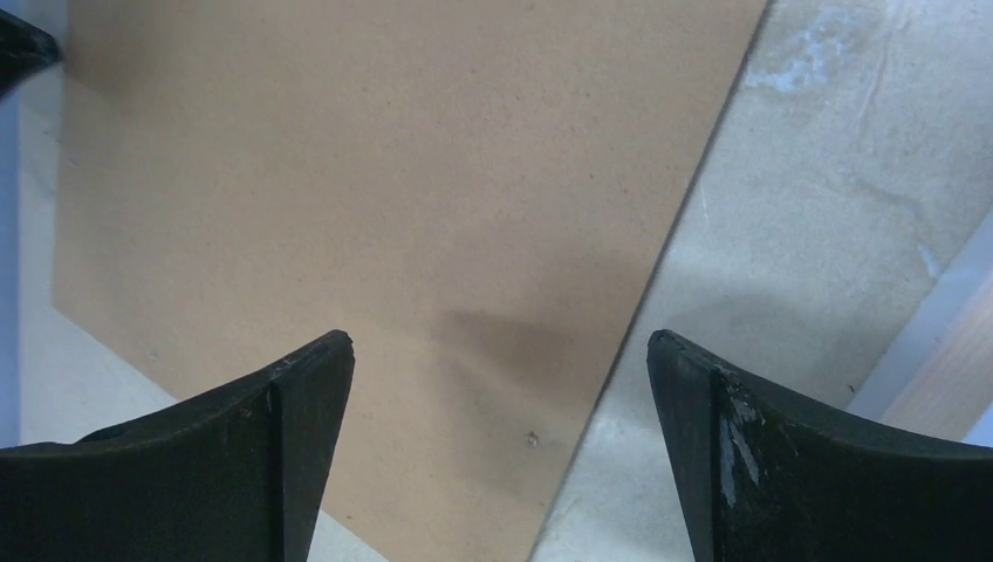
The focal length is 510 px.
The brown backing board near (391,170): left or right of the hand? left
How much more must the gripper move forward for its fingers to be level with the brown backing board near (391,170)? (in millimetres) 65 mm
